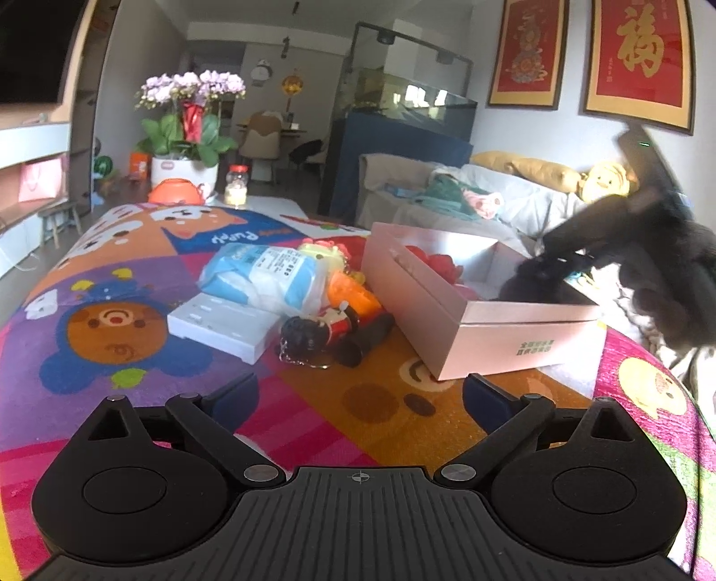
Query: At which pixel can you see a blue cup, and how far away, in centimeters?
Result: not in frame
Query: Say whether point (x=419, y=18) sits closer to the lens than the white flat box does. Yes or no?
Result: no
